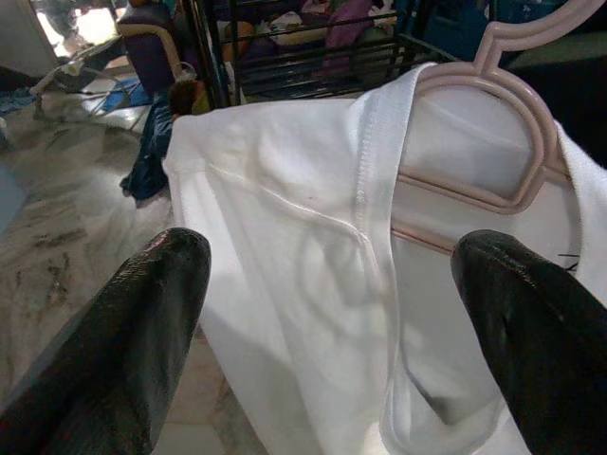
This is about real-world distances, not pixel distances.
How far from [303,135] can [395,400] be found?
9.10 inches

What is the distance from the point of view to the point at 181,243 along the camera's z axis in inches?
3.39

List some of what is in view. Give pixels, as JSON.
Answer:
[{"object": "pale pink plastic hanger", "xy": [543, 129]}]

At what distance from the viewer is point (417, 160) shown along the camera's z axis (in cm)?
20.8

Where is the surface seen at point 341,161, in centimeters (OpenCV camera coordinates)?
(2.0, -3.7, 21.9)

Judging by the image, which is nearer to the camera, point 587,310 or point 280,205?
point 587,310

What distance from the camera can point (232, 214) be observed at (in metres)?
0.30

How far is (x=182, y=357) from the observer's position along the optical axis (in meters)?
0.09

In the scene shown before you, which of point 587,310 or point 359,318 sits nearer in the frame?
point 587,310

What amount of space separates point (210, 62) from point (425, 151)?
64.8 cm

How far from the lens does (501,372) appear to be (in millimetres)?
81

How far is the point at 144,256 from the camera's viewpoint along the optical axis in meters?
0.08

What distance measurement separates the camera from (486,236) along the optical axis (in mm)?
95

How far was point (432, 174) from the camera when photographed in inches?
8.23

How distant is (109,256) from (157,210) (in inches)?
10.05

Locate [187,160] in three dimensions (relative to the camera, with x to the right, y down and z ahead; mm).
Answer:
(-90, -50, 291)

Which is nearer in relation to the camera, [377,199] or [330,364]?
[377,199]
